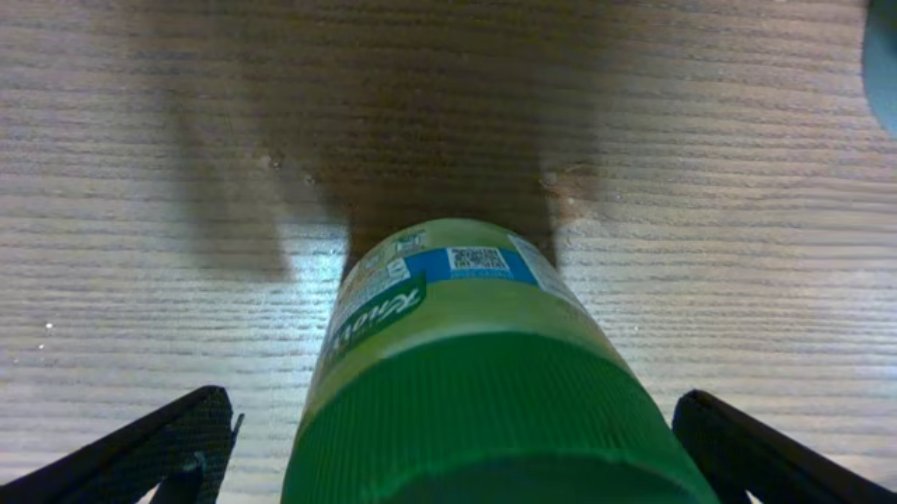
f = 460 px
Operator: How far apart sideways are the gripper tips and the green-lidded jar, and in what direction?
Robot: 0.005 m right.
